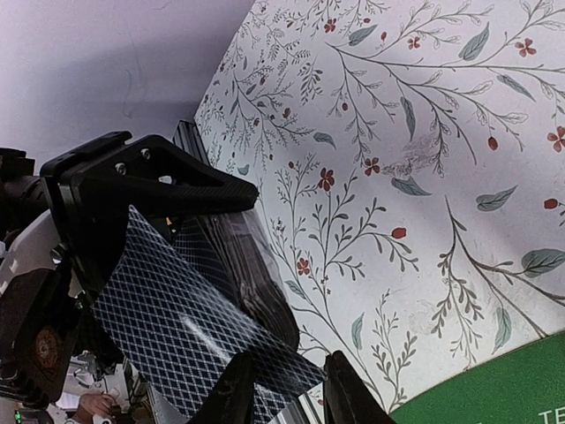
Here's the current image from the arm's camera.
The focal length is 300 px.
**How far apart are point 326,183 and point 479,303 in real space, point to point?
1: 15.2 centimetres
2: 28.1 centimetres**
1: 15.2 centimetres

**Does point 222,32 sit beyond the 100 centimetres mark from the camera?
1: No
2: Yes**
1: No

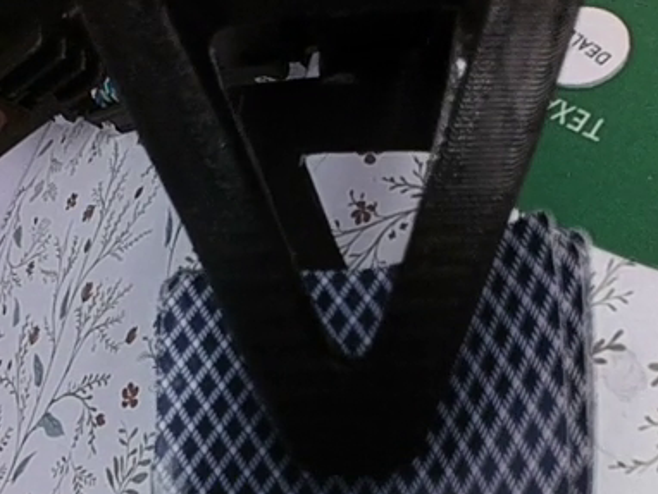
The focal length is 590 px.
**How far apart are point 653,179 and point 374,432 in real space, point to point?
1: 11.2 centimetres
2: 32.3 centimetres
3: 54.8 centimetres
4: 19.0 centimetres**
4: 19.0 centimetres

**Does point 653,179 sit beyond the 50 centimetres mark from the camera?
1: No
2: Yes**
1: No

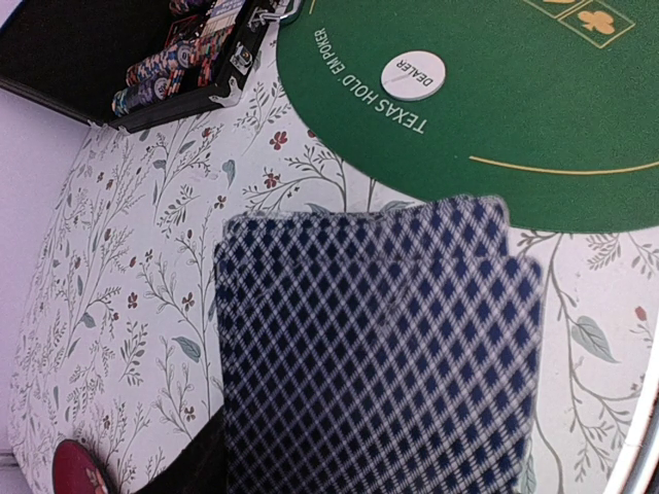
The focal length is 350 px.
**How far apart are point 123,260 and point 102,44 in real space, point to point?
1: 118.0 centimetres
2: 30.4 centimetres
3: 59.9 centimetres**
2: 30.4 centimetres

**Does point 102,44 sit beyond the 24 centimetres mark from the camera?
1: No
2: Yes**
2: Yes

